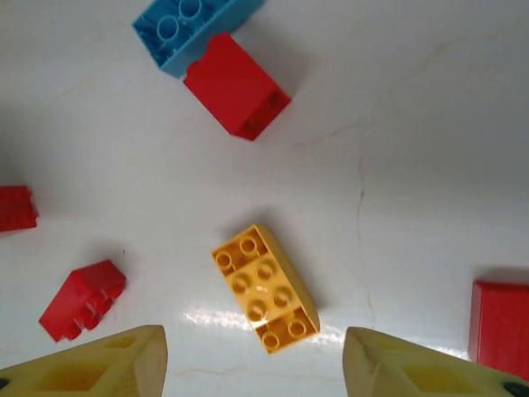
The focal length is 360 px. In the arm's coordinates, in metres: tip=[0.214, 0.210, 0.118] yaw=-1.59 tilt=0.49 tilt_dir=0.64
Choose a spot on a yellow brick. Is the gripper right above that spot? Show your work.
Yellow brick: pixel (273, 297)
Where the gripper would land: (314, 264)
Error right in the picture ≈ -0.018 m
Error up in the picture ≈ -0.014 m
Picture right, in the arm's axes = (cos(yaw), sin(yaw)) = (cos(-1.59), sin(-1.59)) = (-0.019, -1.000)
Picture up, in the arm's axes = (-sin(yaw), cos(yaw)) = (1.000, -0.019)
Move = error right × picture right + error up × picture up = -0.018 × (-0.019, -1.000) + (-0.014) × (1.000, -0.019) = (-0.014, 0.018) m
New position = tip + move = (0.214, 0.210) + (-0.014, 0.018) = (0.200, 0.228) m
Distance to move = √((-0.014)² + 0.018²) = 0.023 m
Lined up (within 0.02 m)? 0.023 ≥ 0.02, so no
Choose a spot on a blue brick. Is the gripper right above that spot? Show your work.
Blue brick: pixel (174, 29)
Where the gripper would land: (314, 264)
Error right in the picture ≈ -0.073 m
Error up in the picture ≈ 0.125 m
Picture right, in the arm's axes = (cos(yaw), sin(yaw)) = (cos(-1.59), sin(-1.59)) = (-0.019, -1.000)
Picture up, in the arm's axes = (-sin(yaw), cos(yaw)) = (1.000, -0.019)
Move = error right × picture right + error up × picture up = -0.073 × (-0.019, -1.000) + 0.125 × (1.000, -0.019) = (0.126, 0.071) m
New position = tip + move = (0.214, 0.210) + (0.126, 0.071) = (0.340, 0.281) m
Distance to move = √(0.126² + 0.071²) = 0.145 m
Lined up (within 0.02 m)? 0.145 ≥ 0.02, so no
